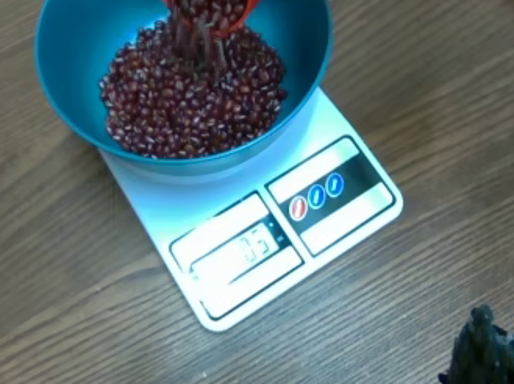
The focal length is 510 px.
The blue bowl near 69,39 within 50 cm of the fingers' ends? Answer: yes
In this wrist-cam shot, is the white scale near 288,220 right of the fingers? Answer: yes
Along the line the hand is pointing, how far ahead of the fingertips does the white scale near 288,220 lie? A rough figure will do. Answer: 0.21 m
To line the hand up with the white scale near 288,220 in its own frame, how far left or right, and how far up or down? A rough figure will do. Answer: 0.04 m to the right, 0.10 m down
